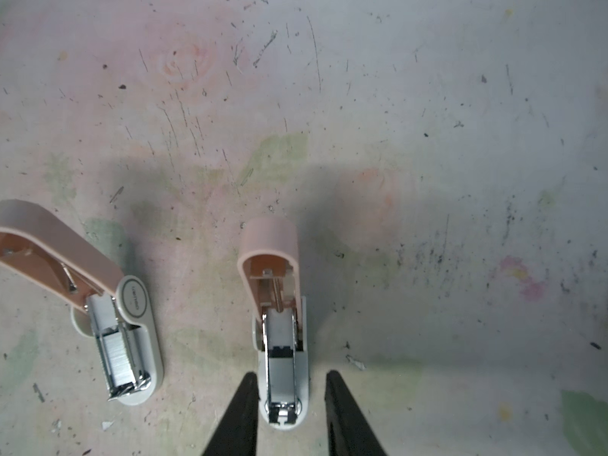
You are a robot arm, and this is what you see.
I want to add a text label beside the ribbed silver staple strip located at <118, 355> on its side away from the gripper. Should it go to the left or right of the ribbed silver staple strip located at <118, 355>? Answer in JSON.
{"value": "left"}
Holding the oval badge located at <133, 302> still, which way must the gripper be shifted, right or left as the camera sees it, to end up at the oval badge located at <133, 302>? Answer in JSON.
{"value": "left"}
Knock the stapler located at <280, 323> into the oval badge located at <133, 302>: which way does the oval badge located at <133, 302> go on camera, right or left? Answer in JSON.
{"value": "left"}
Sweeping the stapler located at <280, 323> closer to the ribbed silver staple strip located at <118, 355>: fingers go on which side of the stapler located at <280, 323>, left or right, in the camera view? Answer in JSON.
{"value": "right"}
